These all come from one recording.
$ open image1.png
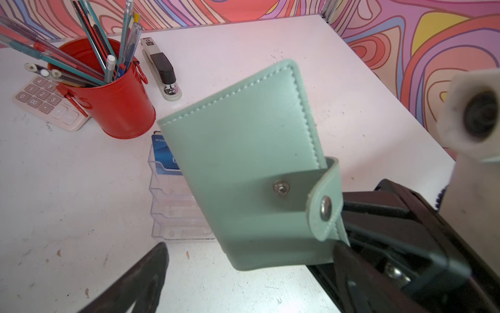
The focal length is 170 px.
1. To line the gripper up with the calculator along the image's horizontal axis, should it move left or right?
left
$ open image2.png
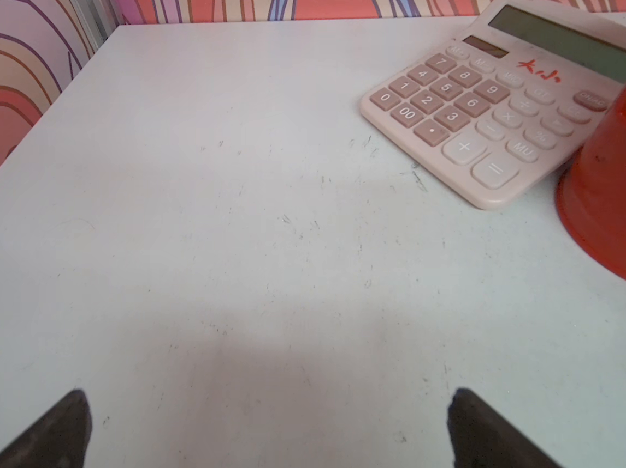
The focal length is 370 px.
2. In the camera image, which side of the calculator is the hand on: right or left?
left
